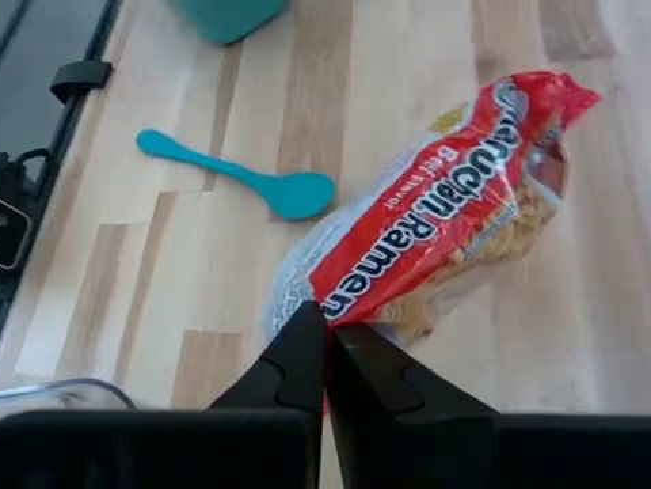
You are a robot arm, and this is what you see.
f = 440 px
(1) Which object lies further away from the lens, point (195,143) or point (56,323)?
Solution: Point (195,143) is deeper.
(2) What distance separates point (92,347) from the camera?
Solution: Around 10.8 inches.
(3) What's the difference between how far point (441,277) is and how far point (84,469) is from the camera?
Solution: My estimate is 3.1 inches.
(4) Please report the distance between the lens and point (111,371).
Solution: I'd say 10.5 inches.
